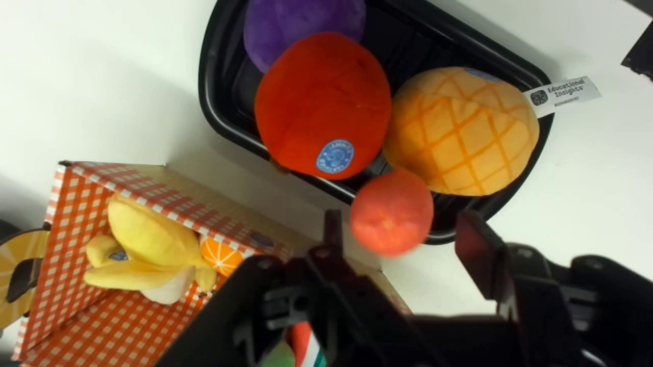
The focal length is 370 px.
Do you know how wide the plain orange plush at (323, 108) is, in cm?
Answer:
7.2
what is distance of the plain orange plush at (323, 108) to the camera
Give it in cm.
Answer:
18.5
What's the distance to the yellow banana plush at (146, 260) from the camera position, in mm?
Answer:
281
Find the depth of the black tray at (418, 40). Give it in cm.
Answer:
27.5
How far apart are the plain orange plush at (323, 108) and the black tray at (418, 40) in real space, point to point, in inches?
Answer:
5.2
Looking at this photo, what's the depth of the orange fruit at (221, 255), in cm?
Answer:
29.7
